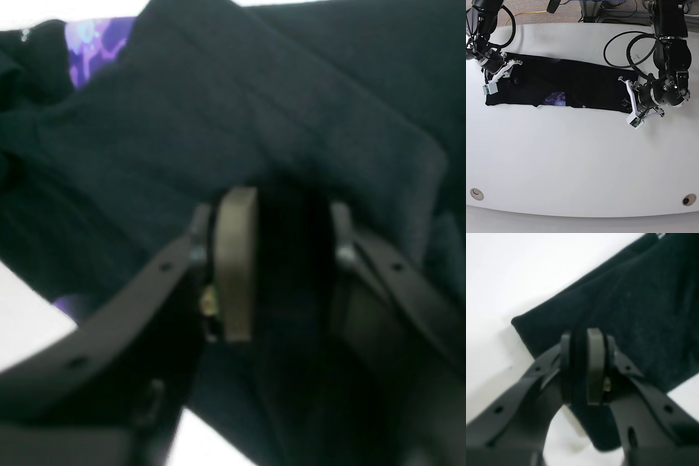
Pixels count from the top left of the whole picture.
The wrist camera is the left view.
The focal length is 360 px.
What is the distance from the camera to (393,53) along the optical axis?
10.5cm

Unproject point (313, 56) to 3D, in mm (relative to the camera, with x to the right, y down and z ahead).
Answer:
(27, -58, 115)

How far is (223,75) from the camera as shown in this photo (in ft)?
0.42

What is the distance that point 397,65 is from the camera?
0.343 feet

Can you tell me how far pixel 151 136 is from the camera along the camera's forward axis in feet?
0.47

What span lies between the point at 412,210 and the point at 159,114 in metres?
0.10

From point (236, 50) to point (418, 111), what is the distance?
0.07 m

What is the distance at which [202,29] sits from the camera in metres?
0.13

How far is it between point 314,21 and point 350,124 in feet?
0.13

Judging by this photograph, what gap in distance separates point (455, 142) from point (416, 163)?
13 mm

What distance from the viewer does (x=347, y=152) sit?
4.21 inches

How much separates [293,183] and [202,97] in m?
0.05

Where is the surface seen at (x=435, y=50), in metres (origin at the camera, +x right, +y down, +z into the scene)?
(0.061, -0.055, 0.099)

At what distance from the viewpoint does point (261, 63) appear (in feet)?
0.40

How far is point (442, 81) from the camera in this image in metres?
0.10

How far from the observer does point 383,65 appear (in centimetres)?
10.6

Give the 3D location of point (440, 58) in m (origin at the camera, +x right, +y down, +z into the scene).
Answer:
(0.062, -0.052, 0.099)

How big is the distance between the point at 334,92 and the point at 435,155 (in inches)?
1.47
